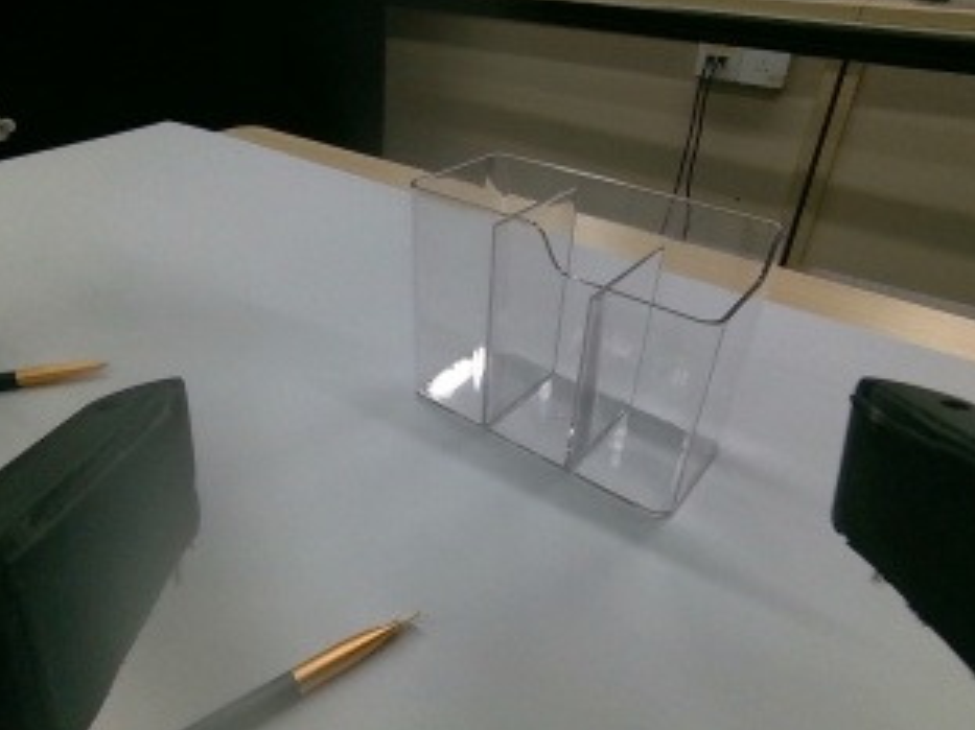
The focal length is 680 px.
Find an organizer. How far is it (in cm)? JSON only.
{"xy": [569, 355], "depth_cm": 24.7}
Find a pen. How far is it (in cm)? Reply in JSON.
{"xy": [337, 659], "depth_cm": 19.9}
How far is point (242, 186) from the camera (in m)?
0.550
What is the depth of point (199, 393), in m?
0.317
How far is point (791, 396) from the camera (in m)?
0.323
